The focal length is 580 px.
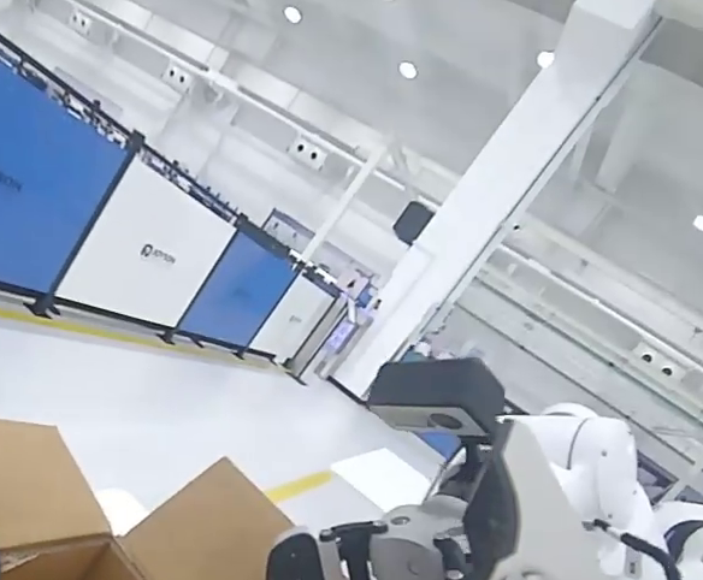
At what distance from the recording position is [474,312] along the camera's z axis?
7.476 metres

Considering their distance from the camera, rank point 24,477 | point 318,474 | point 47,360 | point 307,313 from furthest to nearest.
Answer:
point 307,313 > point 318,474 > point 47,360 > point 24,477

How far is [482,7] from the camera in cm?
634.3

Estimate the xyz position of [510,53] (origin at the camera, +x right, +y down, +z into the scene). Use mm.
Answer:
(1522, -2320, 6658)

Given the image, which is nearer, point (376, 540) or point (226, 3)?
point (376, 540)

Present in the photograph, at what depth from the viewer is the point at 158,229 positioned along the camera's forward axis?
3550 millimetres

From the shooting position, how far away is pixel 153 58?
7519mm

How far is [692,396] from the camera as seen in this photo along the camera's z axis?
706.8cm

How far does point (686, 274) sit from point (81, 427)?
708.4 cm

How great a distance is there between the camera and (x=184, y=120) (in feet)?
24.880

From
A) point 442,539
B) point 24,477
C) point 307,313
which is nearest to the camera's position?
point 442,539

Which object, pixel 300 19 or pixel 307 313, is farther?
pixel 300 19

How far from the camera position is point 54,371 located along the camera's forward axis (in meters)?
2.567

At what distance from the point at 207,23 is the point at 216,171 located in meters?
1.833

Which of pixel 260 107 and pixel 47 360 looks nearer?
pixel 47 360

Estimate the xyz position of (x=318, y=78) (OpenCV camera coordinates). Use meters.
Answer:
(-0.440, -2.553, 7.628)

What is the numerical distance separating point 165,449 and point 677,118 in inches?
233.92

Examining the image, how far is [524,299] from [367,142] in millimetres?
2618

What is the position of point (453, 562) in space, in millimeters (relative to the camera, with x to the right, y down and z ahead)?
(56, 146, 310)

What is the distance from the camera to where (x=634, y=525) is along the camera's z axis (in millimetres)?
420

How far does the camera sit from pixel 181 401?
3387 millimetres

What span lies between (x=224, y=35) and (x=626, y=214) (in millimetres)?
5239

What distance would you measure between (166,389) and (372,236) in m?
4.260
